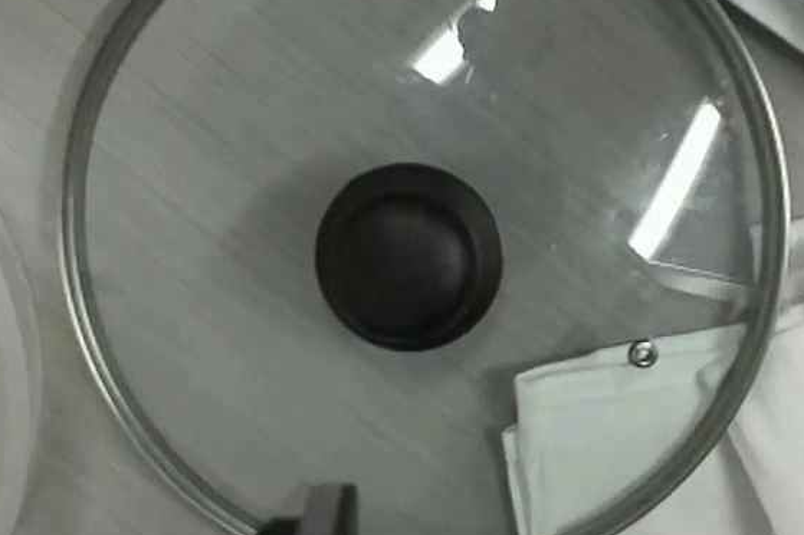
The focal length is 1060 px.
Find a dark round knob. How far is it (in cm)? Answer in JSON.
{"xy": [406, 249], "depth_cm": 31.2}
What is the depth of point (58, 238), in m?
0.369
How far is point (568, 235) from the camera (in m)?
0.364
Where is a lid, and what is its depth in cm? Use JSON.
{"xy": [425, 177], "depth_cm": 31.7}
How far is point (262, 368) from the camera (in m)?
0.383
